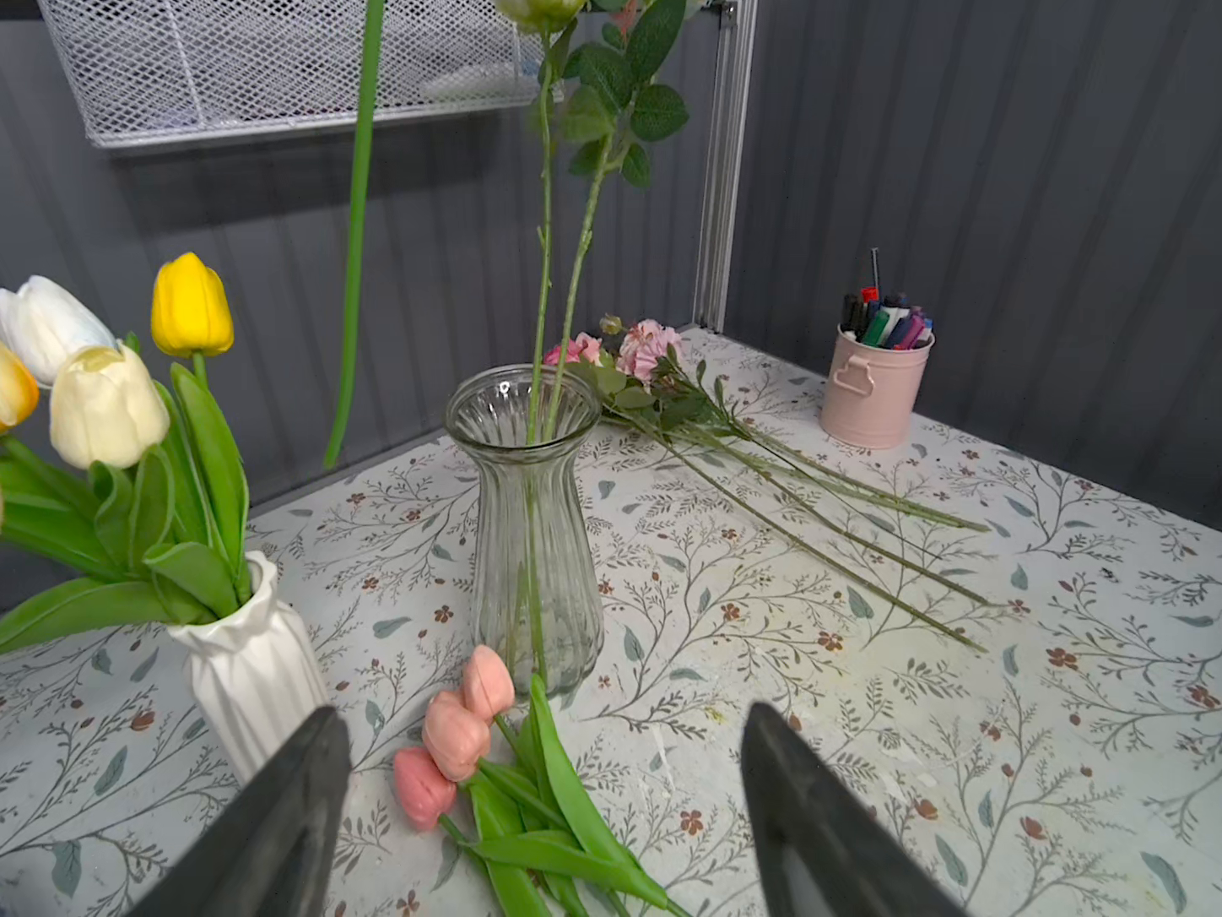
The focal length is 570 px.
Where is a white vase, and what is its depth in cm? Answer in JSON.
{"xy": [254, 665], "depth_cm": 28.0}
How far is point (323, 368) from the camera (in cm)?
63.0
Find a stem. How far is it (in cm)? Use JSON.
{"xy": [602, 159], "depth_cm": 35.8}
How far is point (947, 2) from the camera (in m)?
0.608
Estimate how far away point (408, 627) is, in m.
0.480
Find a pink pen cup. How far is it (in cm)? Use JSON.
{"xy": [873, 380], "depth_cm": 61.2}
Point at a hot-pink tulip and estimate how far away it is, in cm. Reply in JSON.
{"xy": [456, 739], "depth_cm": 33.4}
